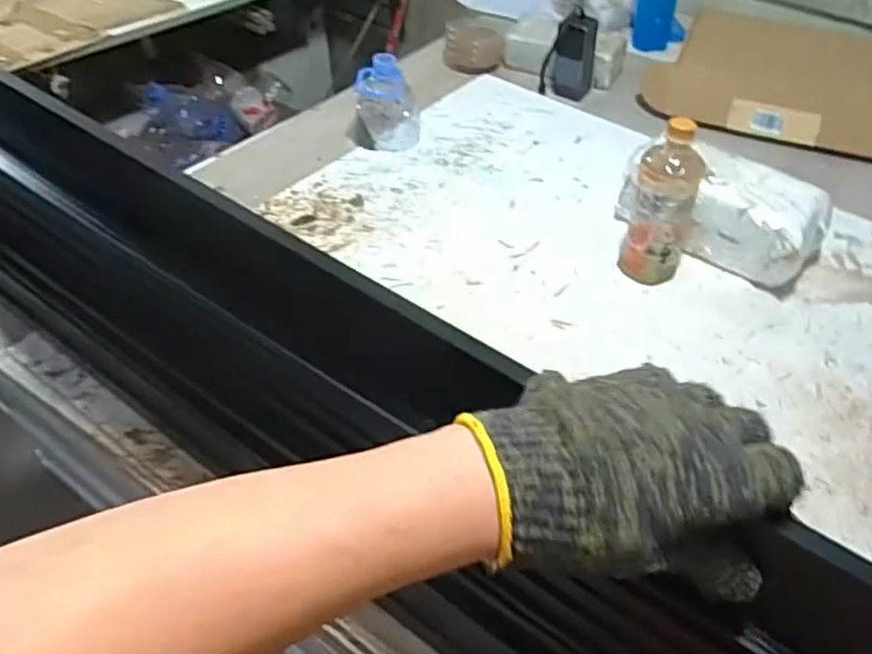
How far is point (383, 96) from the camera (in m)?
0.974
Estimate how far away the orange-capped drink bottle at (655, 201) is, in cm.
80.1
